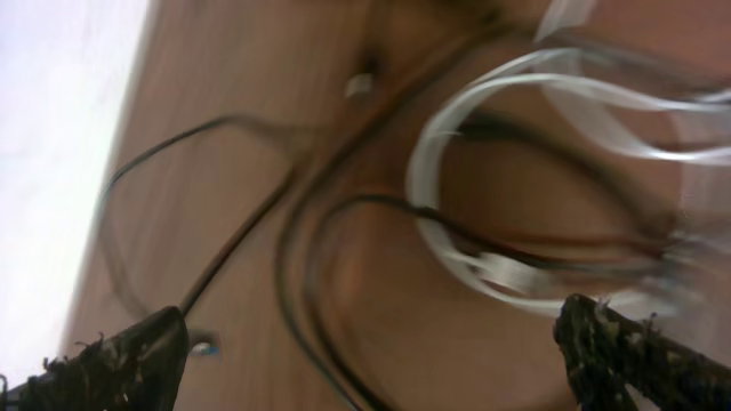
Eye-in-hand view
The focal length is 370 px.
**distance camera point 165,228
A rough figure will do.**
Approx. 0.34 m

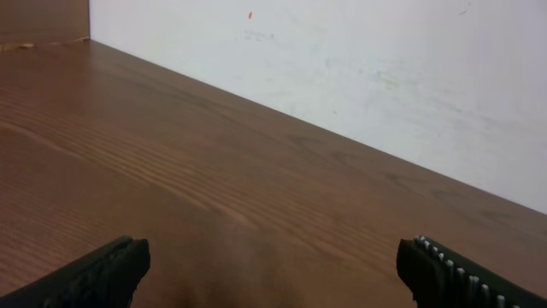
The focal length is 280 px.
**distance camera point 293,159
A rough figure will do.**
Approx. 0.47 m

